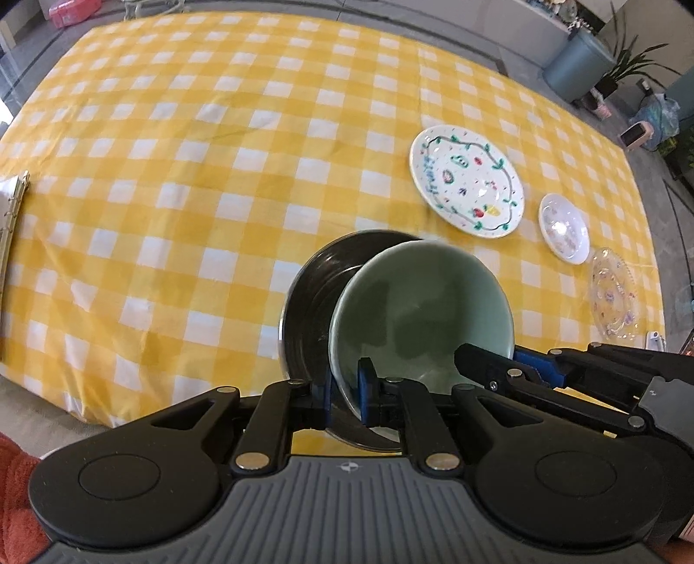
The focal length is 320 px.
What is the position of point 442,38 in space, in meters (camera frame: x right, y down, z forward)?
(0.426, -1.127, 1.085)

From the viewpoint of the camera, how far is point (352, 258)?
17.2cm

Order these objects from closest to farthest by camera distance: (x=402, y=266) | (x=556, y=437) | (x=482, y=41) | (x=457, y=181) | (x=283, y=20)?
(x=556, y=437) < (x=402, y=266) < (x=457, y=181) < (x=283, y=20) < (x=482, y=41)

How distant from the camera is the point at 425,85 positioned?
1.220 feet

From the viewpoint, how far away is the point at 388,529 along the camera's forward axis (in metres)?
0.042

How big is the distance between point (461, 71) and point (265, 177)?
36.9 cm

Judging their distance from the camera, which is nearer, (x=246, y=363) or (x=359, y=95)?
(x=246, y=363)

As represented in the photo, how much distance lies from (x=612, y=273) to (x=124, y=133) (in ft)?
2.213

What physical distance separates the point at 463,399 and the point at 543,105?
0.597m

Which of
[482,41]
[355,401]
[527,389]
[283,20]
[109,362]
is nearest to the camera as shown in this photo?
[527,389]

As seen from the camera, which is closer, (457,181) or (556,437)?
(556,437)

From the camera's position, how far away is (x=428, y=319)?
0.176 m

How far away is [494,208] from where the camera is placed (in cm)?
33.0

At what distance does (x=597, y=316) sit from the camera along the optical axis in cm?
33.8

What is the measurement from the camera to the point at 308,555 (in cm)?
3.6

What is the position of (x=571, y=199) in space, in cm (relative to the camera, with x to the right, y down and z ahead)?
(32.9, -13.2, 37.9)

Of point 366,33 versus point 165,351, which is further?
point 366,33

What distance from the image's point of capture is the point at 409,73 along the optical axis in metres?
0.373

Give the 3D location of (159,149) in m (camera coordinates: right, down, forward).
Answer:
(-0.197, -0.147, 0.274)

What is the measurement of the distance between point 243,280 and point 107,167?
0.691 feet

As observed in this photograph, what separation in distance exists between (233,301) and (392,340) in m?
0.145

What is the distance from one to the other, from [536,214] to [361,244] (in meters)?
0.300

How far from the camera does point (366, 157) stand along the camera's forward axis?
1.041 feet
